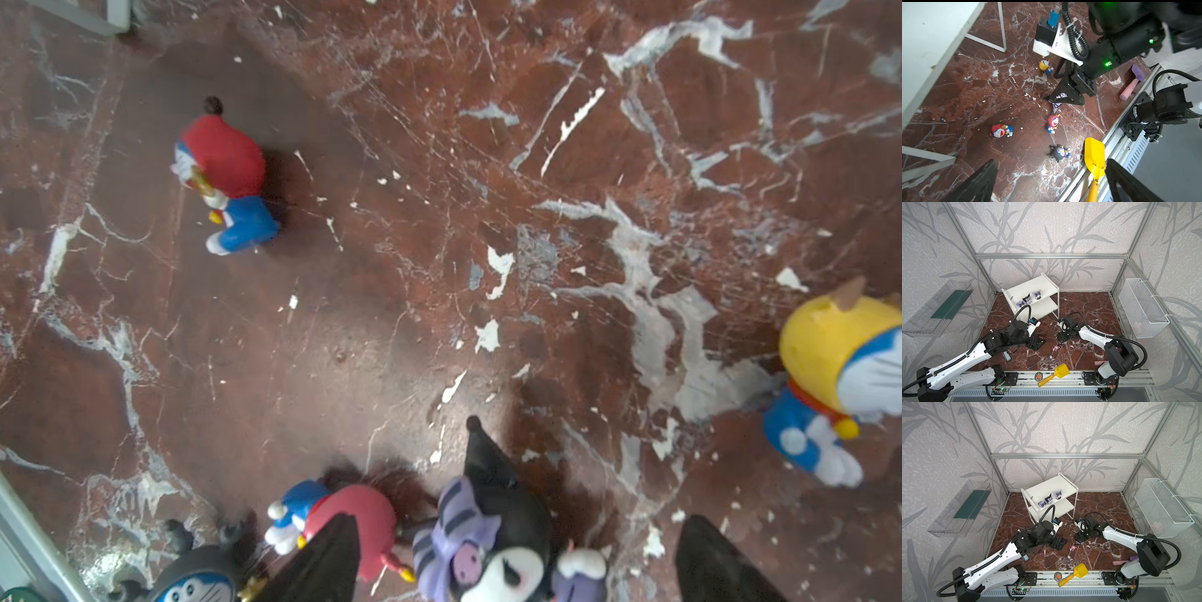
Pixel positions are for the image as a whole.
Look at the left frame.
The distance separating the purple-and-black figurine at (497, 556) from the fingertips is 1.5 cm.
